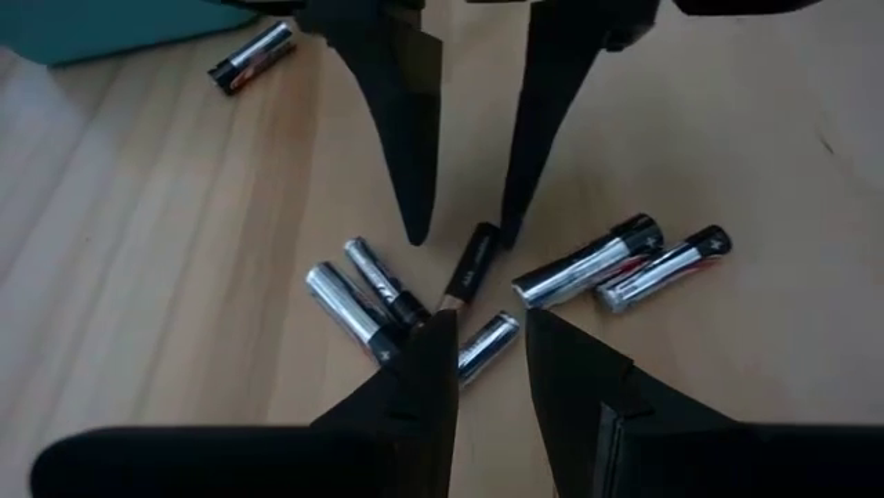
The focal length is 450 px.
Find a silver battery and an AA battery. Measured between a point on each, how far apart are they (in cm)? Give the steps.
Silver battery: at (486, 345), depth ≈ 13.9 cm
AA battery: at (705, 246), depth ≈ 13.7 cm
Offset across the image ≈ 7.4 cm
Depth offset = 13.9 - 13.7 = 0.2 cm
Total distance = sqrt(offset across the image^2 + depth offset^2) = sqrt(7.4^2 + 0.2^2) = 7.4 cm
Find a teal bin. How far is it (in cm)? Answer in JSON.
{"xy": [60, 32], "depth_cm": 26.0}
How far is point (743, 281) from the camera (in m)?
0.14
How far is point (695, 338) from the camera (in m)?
0.13
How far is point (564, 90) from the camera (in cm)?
12.0
